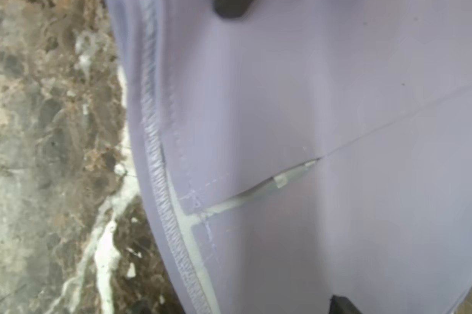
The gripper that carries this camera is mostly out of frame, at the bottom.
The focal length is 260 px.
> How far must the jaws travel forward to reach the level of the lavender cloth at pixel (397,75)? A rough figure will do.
I'd say 11 cm.
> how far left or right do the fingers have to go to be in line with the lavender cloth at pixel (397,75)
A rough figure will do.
From here, 10 cm to the right.
